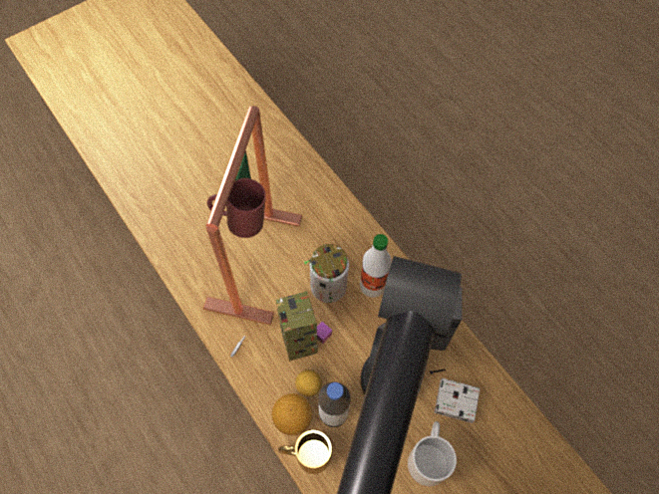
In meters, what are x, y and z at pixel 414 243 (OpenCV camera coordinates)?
(0.316, -0.013, 2.474)

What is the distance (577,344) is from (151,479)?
1.50 meters

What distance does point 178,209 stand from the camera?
5.305ft

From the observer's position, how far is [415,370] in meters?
0.97

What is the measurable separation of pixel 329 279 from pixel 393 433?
490mm

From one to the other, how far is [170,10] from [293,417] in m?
1.26

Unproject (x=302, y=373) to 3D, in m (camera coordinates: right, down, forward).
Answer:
(-0.057, 0.267, 1.388)

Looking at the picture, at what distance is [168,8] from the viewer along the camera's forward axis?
75.49 inches

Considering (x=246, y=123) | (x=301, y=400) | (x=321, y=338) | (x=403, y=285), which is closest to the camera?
(x=403, y=285)

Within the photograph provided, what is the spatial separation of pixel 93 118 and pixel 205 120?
0.30 meters

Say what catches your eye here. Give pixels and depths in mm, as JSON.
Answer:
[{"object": "ball", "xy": [308, 382], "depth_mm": 1373}, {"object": "bottle", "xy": [334, 404], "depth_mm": 1255}, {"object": "jar", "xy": [329, 273], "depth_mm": 1381}, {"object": "box", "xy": [457, 400], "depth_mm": 1390}]

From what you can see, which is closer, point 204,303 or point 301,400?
point 301,400

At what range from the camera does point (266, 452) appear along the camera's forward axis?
2.13 m

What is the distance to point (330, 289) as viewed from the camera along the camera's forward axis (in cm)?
143.4

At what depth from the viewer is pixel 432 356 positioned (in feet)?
4.79

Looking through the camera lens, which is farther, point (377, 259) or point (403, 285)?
point (377, 259)

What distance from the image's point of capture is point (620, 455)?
2146mm

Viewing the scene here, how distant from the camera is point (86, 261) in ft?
7.96
